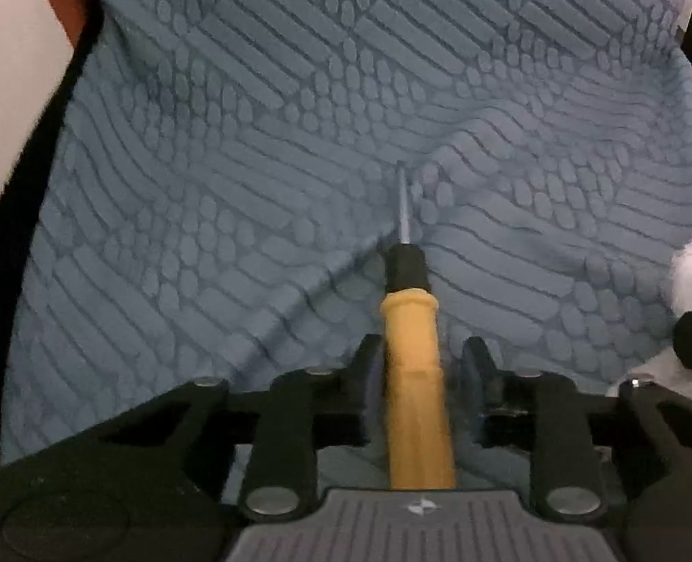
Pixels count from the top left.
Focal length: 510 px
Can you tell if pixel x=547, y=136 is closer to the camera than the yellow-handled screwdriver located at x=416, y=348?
No
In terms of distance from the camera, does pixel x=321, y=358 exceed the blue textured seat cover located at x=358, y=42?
No
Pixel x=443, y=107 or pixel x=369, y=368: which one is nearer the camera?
Pixel x=369, y=368
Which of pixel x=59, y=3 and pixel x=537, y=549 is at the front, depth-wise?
Pixel x=537, y=549
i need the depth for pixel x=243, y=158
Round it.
Around 9 in
